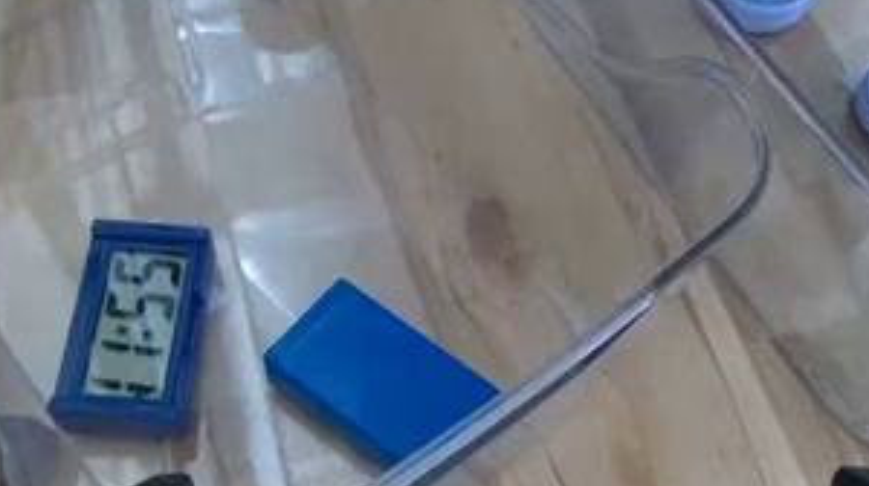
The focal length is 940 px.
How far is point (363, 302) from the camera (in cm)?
26.9
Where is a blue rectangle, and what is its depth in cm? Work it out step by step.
Pixel: (383, 374)
Endpoints: (336, 432), (415, 327)
Apparent size = √((415 - 336)² + (432 - 327)²) = 131 px
Actual size ≈ 3.7 cm
Depth = focal length × actual size / apparent size = 940 × 3.7 / 131 = 26.5 cm
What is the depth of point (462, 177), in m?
0.316
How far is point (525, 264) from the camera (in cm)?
30.3
